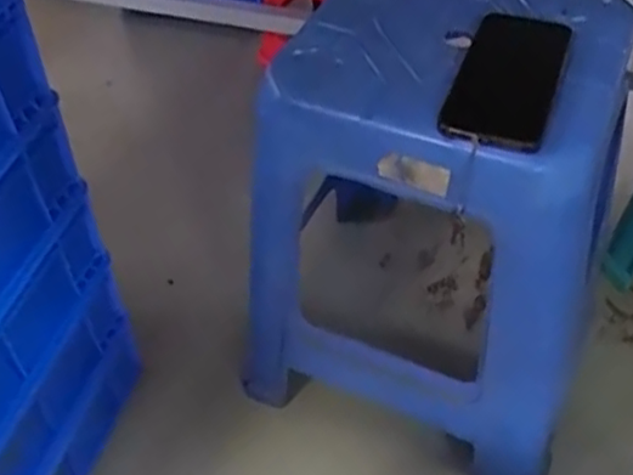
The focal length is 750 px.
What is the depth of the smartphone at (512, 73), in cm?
58.0
